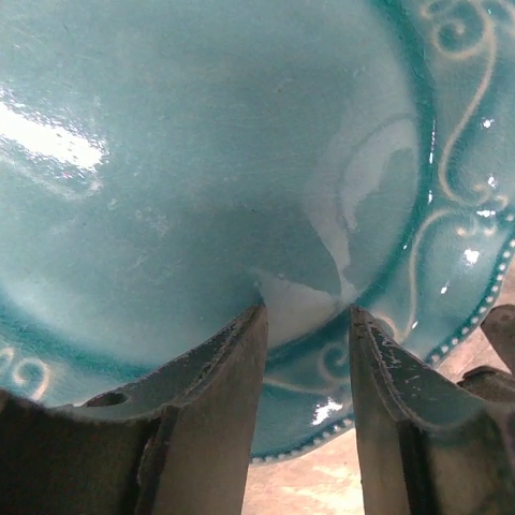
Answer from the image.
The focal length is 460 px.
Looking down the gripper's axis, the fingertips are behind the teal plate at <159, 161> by 2.2 centimeters.
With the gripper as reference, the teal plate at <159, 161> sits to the left.
